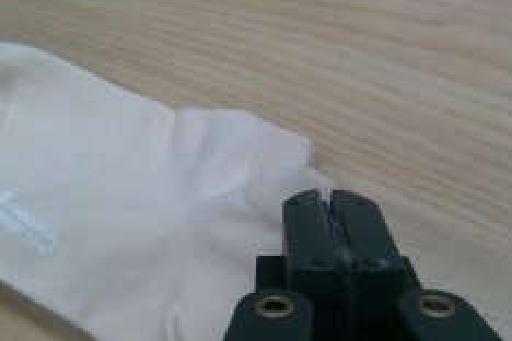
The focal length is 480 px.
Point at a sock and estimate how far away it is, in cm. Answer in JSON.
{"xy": [103, 195], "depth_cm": 16.7}
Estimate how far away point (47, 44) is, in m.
0.239
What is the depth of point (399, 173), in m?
0.159
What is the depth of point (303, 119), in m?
0.181
